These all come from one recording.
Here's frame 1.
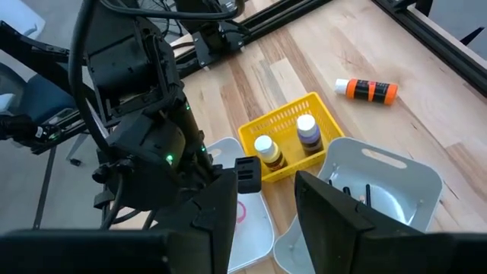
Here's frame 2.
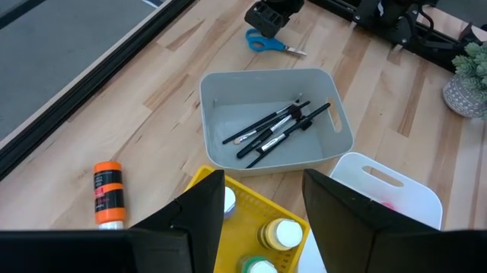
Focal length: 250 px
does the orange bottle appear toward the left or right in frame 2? left
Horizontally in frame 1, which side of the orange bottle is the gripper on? left
